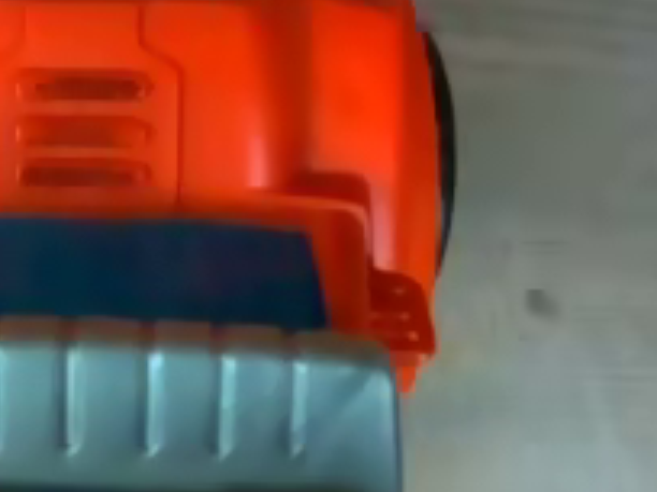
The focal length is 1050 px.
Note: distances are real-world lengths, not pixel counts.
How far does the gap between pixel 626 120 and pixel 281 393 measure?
0.121m

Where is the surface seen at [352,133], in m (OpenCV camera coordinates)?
(0.001, -0.008, 0.080)

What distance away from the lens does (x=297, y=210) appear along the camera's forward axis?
0.076 meters

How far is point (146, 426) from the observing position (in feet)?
0.196

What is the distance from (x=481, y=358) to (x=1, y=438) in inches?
5.22

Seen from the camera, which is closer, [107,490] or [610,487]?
[107,490]

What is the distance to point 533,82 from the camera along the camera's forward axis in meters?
0.164

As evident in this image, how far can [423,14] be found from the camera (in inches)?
6.18

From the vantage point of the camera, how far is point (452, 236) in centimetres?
17.3

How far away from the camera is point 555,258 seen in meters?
0.178

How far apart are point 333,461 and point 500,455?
13.4 centimetres

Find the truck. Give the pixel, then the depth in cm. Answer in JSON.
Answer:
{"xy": [95, 165], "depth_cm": 7.3}

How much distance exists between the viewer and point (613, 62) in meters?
0.165

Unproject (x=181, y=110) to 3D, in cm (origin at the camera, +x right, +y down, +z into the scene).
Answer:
(-1.1, -1.0, 7.4)

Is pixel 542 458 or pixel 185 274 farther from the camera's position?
pixel 542 458

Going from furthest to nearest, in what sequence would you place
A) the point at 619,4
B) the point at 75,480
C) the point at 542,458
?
the point at 542,458, the point at 619,4, the point at 75,480

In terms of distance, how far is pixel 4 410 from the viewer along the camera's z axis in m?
0.058

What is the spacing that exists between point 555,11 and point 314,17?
8.8 centimetres
